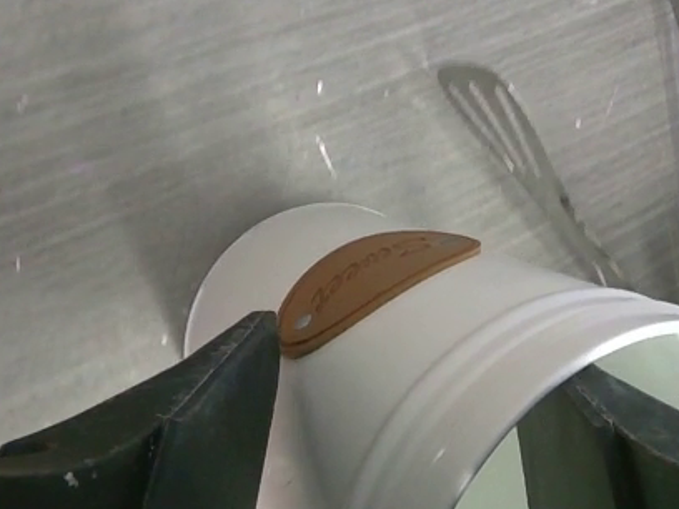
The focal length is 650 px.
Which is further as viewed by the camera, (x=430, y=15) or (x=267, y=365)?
(x=430, y=15)

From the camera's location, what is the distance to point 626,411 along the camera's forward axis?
0.287 ft

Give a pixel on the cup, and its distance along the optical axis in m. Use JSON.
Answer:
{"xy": [401, 336], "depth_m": 0.122}

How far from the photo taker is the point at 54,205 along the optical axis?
0.681ft

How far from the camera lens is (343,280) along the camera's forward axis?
146mm

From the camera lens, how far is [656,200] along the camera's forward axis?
313 millimetres

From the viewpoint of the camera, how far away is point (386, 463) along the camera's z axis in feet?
0.341

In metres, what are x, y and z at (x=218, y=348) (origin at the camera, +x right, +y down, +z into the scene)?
(-0.022, 0.017, 0.122)

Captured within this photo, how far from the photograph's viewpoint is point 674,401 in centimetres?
14.6

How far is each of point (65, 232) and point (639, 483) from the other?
187mm

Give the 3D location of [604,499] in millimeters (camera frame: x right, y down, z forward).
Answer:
(33, 31, 79)

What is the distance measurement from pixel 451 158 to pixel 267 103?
79 mm

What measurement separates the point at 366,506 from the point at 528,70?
0.706ft

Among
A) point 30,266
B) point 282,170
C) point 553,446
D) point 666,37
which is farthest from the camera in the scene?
point 666,37

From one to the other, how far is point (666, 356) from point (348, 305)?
7.4cm

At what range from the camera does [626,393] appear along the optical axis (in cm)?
9.5

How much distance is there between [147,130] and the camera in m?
0.214

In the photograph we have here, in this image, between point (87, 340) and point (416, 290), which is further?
point (87, 340)
